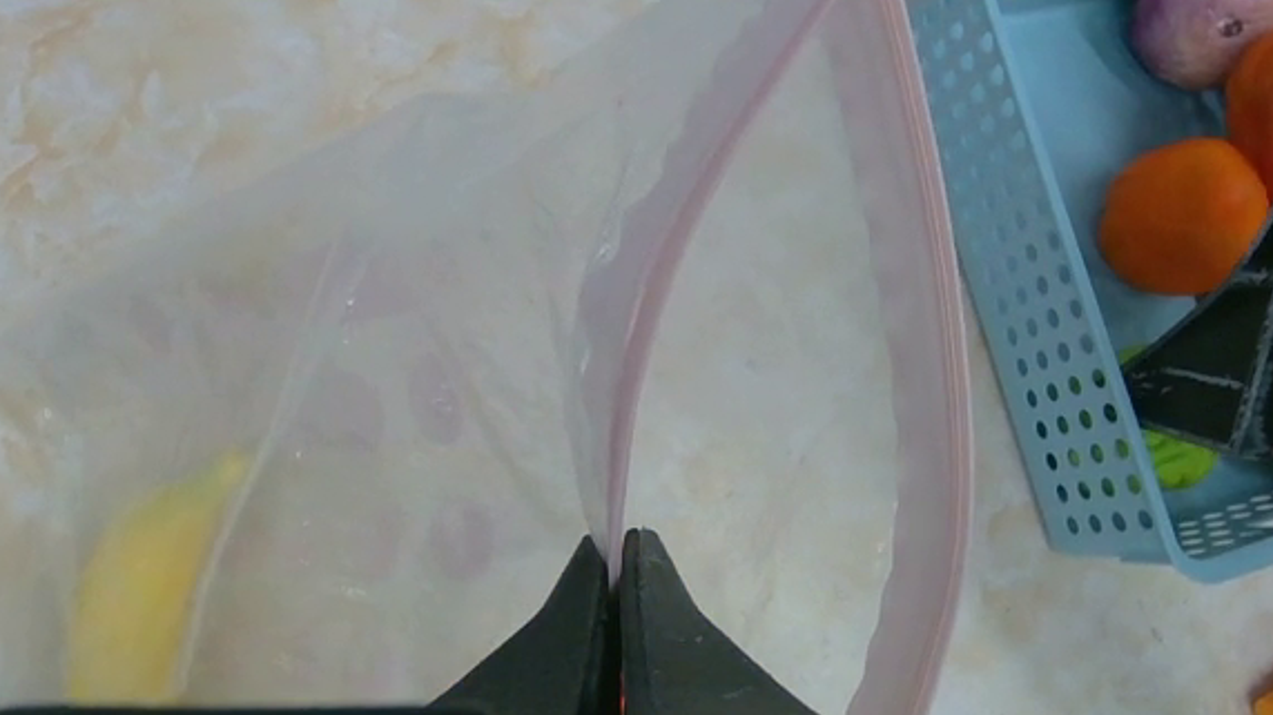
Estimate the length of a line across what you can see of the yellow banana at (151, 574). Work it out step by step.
Actual span ~ 4.0 cm
Opposite edges: (92, 557), (194, 588)
Span in pixels = sqrt((194 - 92)**2 + (588 - 557)**2) = 107 px
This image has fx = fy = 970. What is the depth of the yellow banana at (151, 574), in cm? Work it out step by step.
Depth = focal length * actual span / span in pixels = 970 * 4.0 / 107 = 36.3 cm
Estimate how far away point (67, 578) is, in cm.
36.2
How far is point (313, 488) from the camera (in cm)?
38.7
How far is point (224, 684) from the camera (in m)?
0.369
